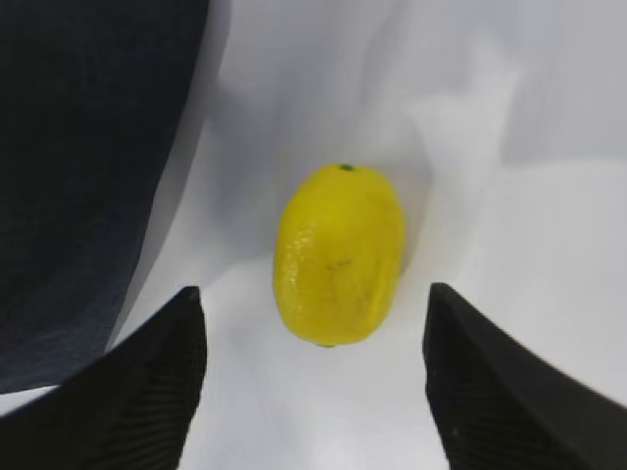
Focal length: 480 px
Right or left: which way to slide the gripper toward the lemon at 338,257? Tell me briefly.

To reach the lemon at 338,257, the hand has to go right.

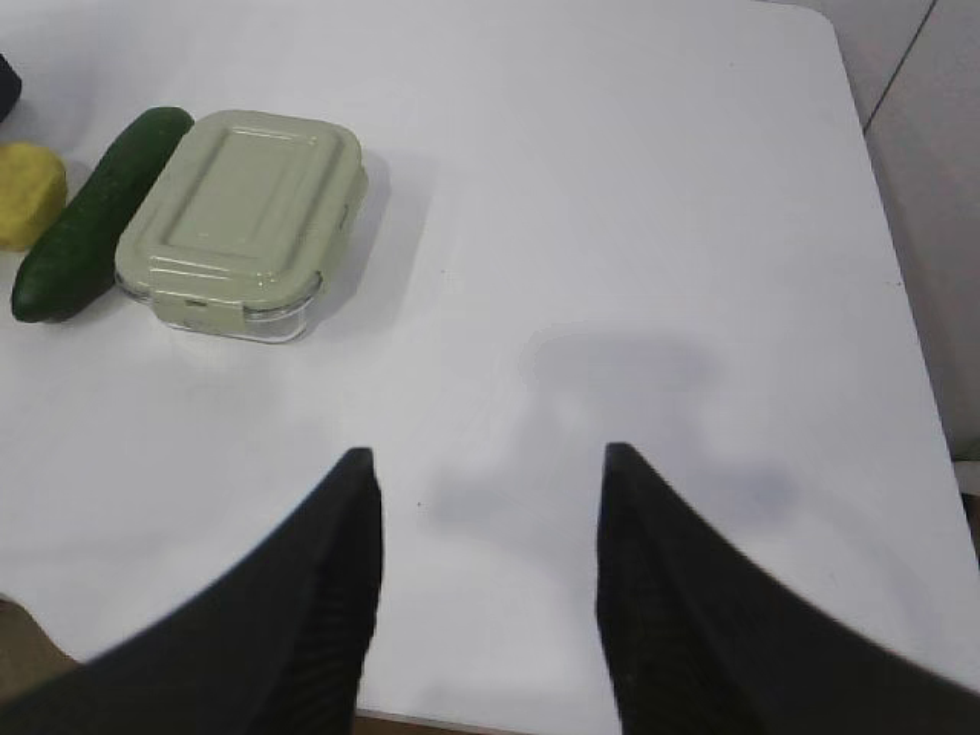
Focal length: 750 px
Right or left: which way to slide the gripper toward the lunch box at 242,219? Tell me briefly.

To reach the lunch box at 242,219, the hand has to go left.

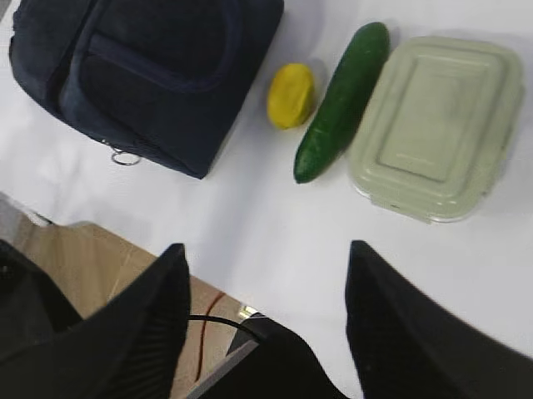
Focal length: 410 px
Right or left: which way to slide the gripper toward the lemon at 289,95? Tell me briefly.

To reach the lemon at 289,95, the hand has to go right.

